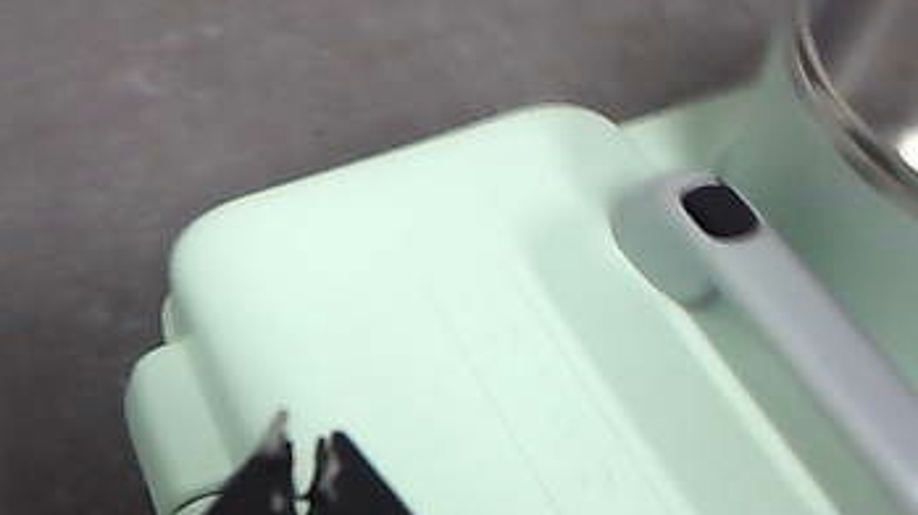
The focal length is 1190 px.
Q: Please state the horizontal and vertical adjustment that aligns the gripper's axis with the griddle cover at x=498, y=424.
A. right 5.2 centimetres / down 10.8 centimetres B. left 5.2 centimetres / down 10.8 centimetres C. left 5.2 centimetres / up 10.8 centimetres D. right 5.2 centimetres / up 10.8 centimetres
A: A.
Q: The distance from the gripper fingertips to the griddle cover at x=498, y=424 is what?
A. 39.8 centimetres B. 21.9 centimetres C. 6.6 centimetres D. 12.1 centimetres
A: B.
